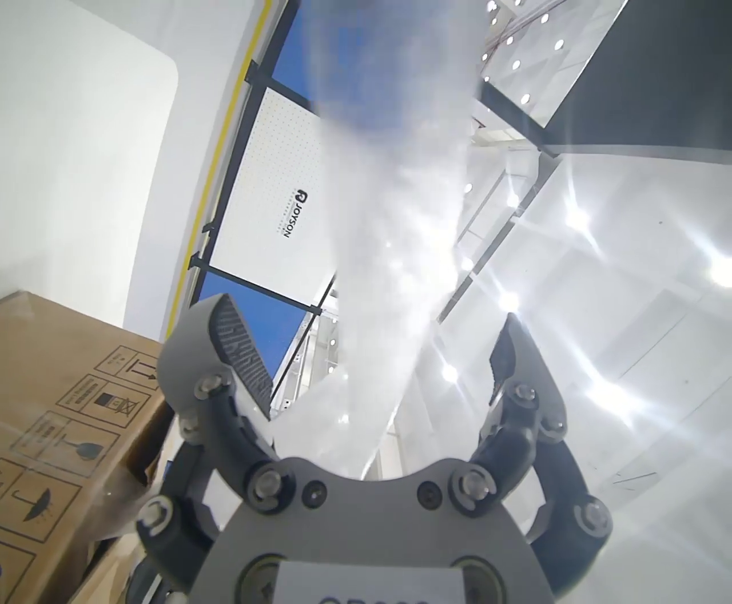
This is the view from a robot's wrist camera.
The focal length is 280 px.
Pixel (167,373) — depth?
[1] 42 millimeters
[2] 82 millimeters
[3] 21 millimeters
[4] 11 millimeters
[2] 82 millimeters
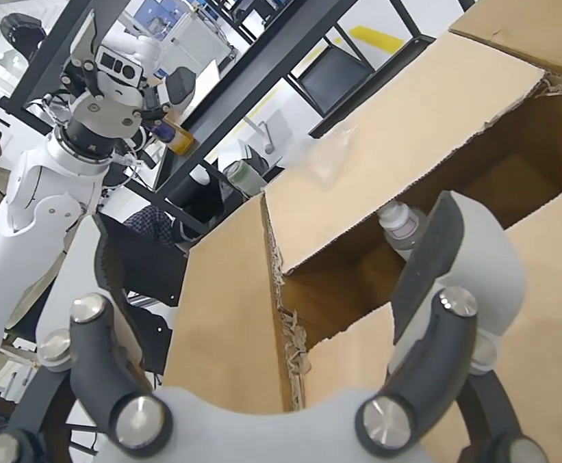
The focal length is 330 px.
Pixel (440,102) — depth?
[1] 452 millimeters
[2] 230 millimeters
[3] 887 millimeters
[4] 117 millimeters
[2] 230 millimeters
